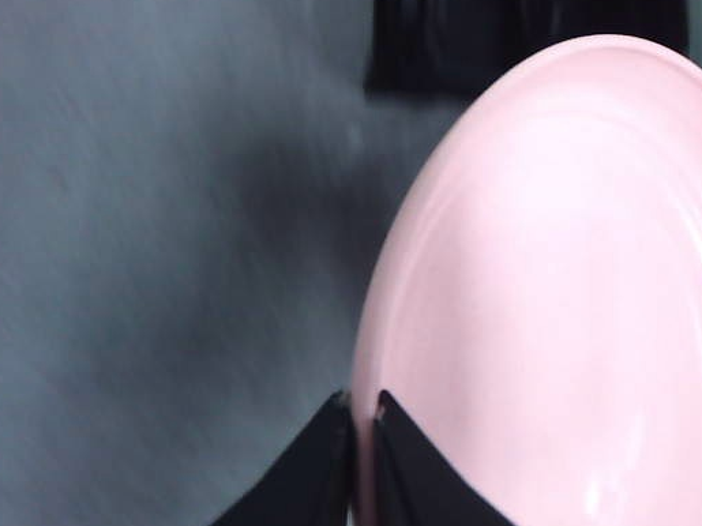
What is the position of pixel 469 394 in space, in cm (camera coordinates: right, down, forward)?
(3.3, 3.7, 17.1)

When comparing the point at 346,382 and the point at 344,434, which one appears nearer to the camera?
the point at 344,434

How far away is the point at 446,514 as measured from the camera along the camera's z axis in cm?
7.9

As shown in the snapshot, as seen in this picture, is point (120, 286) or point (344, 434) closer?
point (344, 434)

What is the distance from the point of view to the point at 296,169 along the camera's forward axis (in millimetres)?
336

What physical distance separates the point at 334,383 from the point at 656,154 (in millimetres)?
178

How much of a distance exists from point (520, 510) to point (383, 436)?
9.4 cm

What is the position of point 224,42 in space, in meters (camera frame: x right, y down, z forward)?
(-0.071, -0.123, 0.348)

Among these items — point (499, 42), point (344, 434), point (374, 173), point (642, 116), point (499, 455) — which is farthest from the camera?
point (499, 42)

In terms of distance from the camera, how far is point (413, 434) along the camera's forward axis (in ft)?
0.334

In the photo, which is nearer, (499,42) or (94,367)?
(94,367)

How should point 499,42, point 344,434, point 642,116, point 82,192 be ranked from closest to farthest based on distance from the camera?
1. point 344,434
2. point 642,116
3. point 82,192
4. point 499,42

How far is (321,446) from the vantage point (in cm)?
9.8

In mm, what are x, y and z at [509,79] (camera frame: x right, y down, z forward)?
(45, -52, 176)

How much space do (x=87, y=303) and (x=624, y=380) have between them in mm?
234

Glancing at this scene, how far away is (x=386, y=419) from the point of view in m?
0.107

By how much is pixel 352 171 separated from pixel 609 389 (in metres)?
0.188

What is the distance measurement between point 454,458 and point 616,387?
0.070m

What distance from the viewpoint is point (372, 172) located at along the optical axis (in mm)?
344

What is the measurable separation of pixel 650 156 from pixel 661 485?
110 mm

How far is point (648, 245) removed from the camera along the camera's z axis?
21.1 cm

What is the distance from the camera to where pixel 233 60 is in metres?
0.346

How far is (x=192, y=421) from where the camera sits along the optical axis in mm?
290
